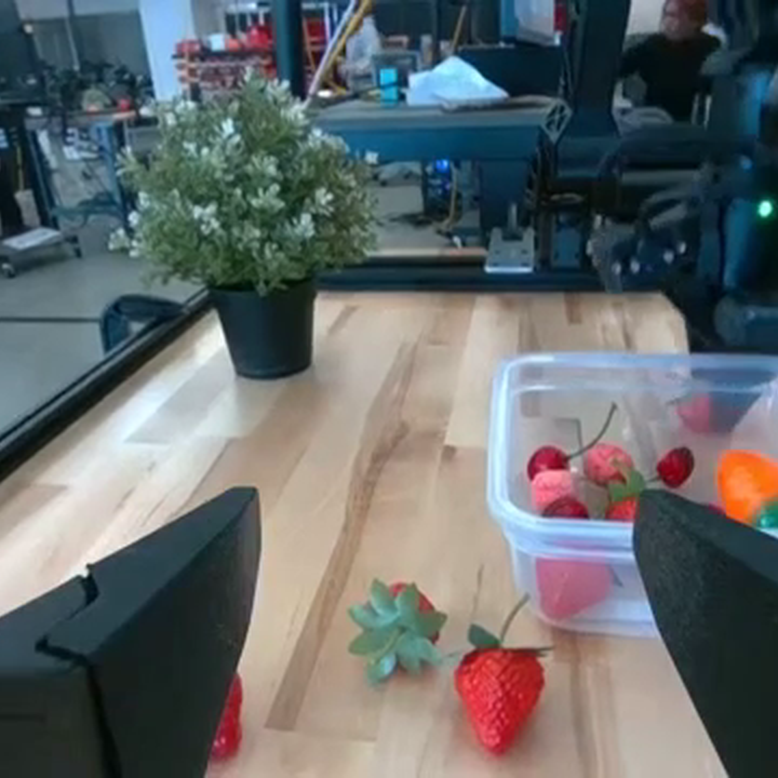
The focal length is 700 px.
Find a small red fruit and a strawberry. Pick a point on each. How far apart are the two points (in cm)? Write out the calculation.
Small red fruit: pixel (545, 461), depth ≈ 35.9 cm
Strawberry: pixel (498, 679), depth ≈ 25.4 cm
Difference in the image plane ≈ 8.1 cm
Depth difference = 35.9 − 25.4 = 10.5 cm
Total distance = √(difference in the image plane² + depth difference²) = √(8.1² + 10.5²) = 13.3 cm
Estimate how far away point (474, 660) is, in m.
0.266
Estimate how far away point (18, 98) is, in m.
3.749
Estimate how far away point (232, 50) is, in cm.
408.1
